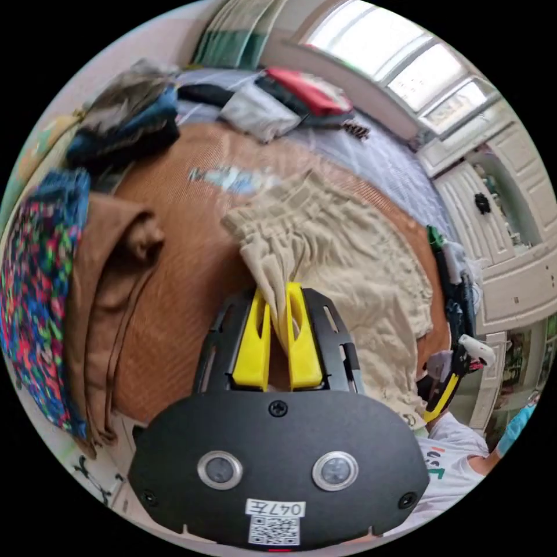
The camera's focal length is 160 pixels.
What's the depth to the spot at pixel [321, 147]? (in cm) Around 46.6 centimetres.
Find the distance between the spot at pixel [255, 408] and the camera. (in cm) Around 4.6 centimetres.
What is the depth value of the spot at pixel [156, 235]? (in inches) Around 7.2 inches.
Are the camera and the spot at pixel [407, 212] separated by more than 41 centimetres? Yes.
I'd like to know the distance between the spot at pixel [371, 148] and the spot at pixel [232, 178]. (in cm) Around 104.2 centimetres.
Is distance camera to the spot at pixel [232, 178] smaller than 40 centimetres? Yes.
